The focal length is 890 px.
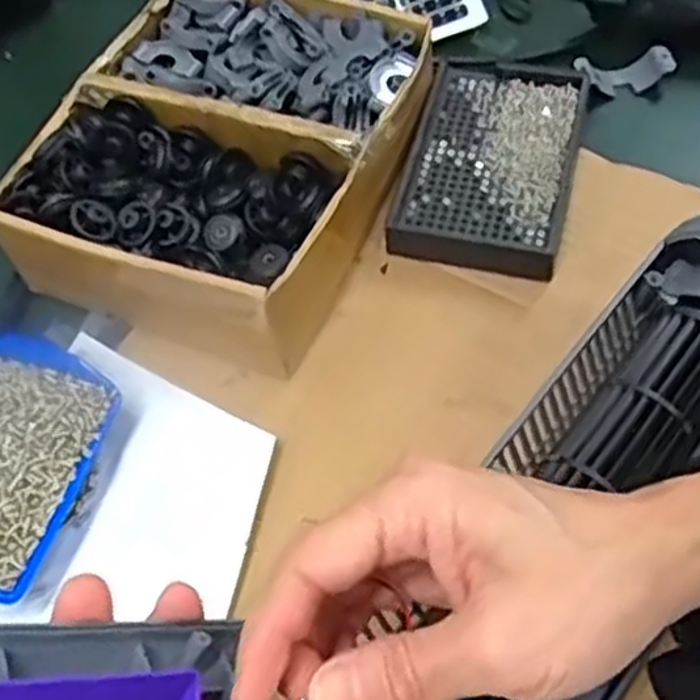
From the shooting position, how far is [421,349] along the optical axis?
44.1 cm

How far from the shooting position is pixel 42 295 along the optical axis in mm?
485

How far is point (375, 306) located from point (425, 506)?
217 mm

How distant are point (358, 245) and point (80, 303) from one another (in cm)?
15.2

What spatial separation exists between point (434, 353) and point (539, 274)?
7.1 cm

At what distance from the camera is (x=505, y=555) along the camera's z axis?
24.8cm

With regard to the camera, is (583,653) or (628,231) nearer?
(583,653)

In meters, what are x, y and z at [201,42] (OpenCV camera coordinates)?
(-0.084, -0.174, 0.490)

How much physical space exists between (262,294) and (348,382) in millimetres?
72

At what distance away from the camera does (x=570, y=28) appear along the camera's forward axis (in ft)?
1.788

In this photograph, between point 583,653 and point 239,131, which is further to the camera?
point 239,131

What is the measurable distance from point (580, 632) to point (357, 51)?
1.107 ft

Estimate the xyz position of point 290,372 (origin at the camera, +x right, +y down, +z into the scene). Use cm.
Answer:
(-3.0, 1.1, 44.5)

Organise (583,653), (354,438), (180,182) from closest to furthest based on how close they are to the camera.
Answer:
(583,653) → (354,438) → (180,182)

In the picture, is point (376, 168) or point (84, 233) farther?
point (376, 168)

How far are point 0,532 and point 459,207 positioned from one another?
0.273m

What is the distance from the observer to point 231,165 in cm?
46.3

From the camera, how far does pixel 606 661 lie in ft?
0.797

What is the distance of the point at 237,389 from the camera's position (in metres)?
0.452

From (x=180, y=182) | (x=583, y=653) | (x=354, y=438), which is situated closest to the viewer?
(x=583, y=653)

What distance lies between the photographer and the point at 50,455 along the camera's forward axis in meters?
0.400

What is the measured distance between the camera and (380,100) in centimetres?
45.2

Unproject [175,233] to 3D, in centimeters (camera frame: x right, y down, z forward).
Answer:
(-8.9, -5.9, 44.8)
